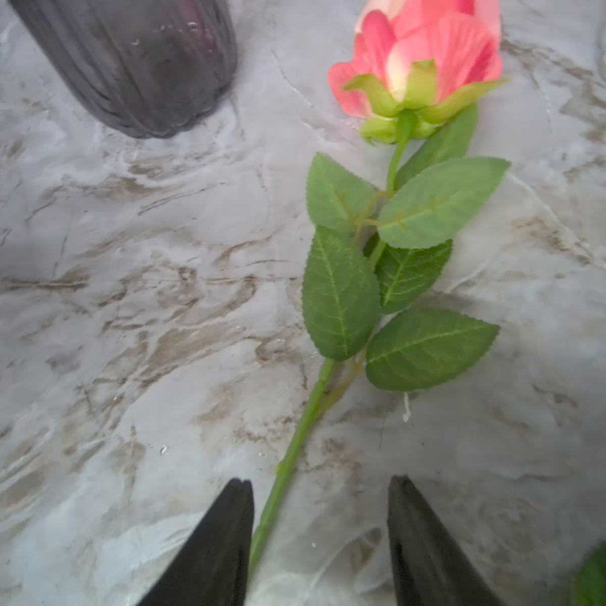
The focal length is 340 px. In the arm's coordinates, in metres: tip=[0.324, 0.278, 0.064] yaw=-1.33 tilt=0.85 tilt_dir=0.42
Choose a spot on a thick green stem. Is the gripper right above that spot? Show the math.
Thick green stem: at (285, 470)
Where the gripper would land: (344, 479)
Offset right in the image ≈ -0.024 m
Offset up in the image ≈ 0.003 m
Image right, in the arm's axes = (cos(yaw), sin(yaw)) = (cos(-1.33), sin(-1.33)) = (0.238, -0.971)
Image up, in the arm's axes = (-sin(yaw), cos(yaw)) = (0.971, 0.238)
Move = offset right × image right + offset up × image up = -0.024 × (0.238, -0.971) + 0.003 × (0.971, 0.238) = (-0.003, 0.024) m
New position = tip + move = (0.324, 0.278) + (-0.003, 0.024) = (0.321, 0.302) m
Distance to move = √((-0.003)² + 0.024²) = 0.024 m
Lined up (within 0.02 m)? 0.024 ≥ 0.02, so no
